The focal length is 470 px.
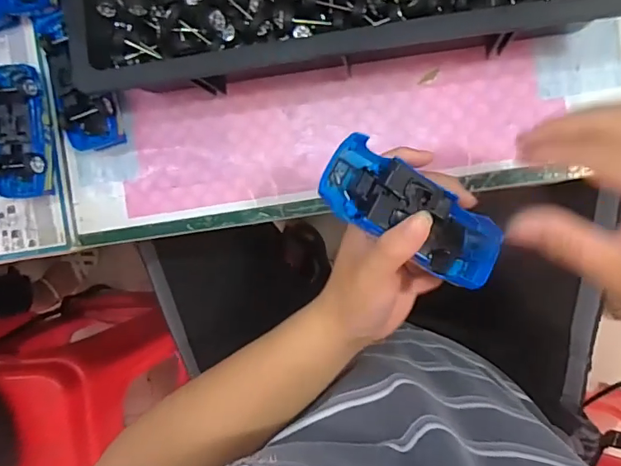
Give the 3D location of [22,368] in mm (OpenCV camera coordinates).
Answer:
(-492, 232, 804)

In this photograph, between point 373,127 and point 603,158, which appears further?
point 373,127

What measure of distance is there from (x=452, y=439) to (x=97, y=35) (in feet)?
1.39

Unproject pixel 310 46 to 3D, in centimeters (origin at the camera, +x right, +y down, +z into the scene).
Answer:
(0.0, -15.4, 38.9)

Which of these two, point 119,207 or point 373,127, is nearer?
point 373,127

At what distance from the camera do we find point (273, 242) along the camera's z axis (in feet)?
2.12

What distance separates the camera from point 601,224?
250mm

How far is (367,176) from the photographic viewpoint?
0.32 m

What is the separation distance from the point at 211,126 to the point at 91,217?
0.17 m

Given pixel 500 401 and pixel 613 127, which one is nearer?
pixel 613 127

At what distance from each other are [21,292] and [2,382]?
0.65 metres

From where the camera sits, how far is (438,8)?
1.289 feet

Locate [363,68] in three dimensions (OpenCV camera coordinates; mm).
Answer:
(50, -154, 438)

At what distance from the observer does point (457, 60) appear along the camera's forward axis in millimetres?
427

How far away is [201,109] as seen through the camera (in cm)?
48.0

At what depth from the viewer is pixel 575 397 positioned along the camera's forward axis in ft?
1.72

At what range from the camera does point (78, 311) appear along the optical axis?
116.5 centimetres

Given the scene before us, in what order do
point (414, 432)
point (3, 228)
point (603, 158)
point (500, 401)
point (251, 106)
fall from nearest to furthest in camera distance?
point (603, 158) → point (414, 432) → point (500, 401) → point (251, 106) → point (3, 228)

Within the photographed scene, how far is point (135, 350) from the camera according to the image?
908 mm

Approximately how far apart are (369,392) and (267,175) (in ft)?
0.73

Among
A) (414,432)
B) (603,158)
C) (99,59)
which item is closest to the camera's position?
(603,158)

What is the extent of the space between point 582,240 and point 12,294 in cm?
140.3

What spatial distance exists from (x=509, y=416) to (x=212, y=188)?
0.33 metres
